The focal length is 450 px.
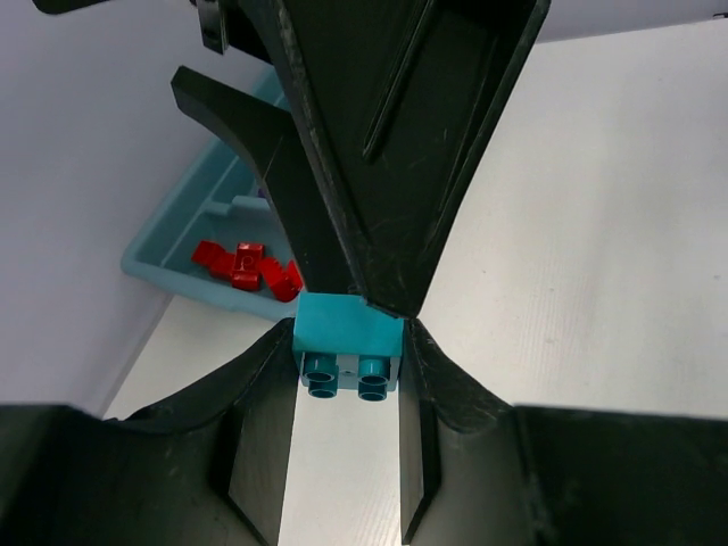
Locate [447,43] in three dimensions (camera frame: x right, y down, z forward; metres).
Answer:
(0.020, -0.054, 0.102)

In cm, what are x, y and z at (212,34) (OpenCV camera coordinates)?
(-5.5, -9.2, 16.5)

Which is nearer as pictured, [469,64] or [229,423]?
[229,423]

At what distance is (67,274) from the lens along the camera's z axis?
1.686 ft

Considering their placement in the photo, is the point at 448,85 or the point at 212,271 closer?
the point at 448,85

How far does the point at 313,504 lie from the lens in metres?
0.395

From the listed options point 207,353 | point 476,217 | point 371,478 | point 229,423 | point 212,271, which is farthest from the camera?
point 212,271

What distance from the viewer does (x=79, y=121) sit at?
1.661 feet

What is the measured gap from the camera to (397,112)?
0.099 m

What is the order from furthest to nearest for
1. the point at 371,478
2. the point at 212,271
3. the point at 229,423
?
the point at 212,271, the point at 371,478, the point at 229,423

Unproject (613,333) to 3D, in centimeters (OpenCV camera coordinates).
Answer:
(21.9, 4.7, 38.0)

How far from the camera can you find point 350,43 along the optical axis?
0.097 metres

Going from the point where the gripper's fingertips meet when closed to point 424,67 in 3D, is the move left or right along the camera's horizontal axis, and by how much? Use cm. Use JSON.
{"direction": "right", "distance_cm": 2.0}

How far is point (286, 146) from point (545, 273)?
33.9 centimetres

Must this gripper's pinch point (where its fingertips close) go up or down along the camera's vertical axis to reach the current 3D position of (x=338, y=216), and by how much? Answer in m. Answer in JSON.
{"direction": "up", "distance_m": 0.030}

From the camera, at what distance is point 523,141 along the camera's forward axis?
536 mm

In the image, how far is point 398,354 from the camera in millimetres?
122

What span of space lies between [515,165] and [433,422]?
50.7 centimetres

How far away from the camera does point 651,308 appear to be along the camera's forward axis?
0.379 meters

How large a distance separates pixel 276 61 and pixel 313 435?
38.9 centimetres

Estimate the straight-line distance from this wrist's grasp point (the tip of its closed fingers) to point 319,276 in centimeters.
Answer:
2.6

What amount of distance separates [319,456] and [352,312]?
1.078 ft

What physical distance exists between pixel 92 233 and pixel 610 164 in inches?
23.61

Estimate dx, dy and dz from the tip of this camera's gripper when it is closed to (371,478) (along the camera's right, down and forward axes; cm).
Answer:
(1.6, 15.7, 24.0)

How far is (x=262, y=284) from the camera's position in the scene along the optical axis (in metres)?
0.540

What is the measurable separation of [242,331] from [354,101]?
472 mm

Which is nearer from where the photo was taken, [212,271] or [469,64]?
[469,64]
